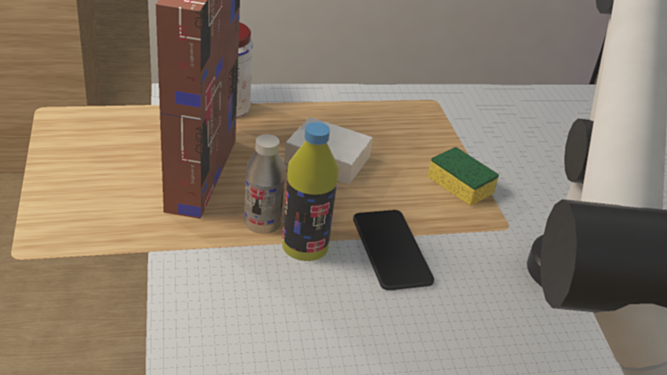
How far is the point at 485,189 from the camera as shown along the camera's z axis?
45.87 inches

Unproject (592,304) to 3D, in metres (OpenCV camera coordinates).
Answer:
(0.176, 0.079, 0.534)

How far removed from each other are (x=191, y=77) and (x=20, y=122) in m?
1.424

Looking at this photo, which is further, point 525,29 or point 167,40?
point 525,29

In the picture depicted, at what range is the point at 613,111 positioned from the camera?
25.86 inches

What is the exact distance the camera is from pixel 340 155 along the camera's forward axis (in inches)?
45.92

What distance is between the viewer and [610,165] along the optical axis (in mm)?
598

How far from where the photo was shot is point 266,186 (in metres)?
1.018

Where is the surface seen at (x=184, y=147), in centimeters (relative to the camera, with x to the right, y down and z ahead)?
(-19.2, -5.1, 100.9)

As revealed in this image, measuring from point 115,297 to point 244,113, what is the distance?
0.853 meters

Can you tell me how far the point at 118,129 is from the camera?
4.032ft

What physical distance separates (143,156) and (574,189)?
61.9 cm

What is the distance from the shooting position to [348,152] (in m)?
1.175

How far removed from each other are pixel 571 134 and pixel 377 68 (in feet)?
2.775

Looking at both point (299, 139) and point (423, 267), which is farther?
point (299, 139)

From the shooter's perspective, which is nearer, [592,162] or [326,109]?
[592,162]

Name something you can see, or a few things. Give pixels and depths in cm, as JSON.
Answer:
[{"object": "sponge", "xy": [463, 176], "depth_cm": 116.0}, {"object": "phone", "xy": [392, 250], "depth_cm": 105.4}, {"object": "bottle", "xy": [310, 196], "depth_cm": 96.7}]

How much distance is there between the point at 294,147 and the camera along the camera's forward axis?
1179 millimetres
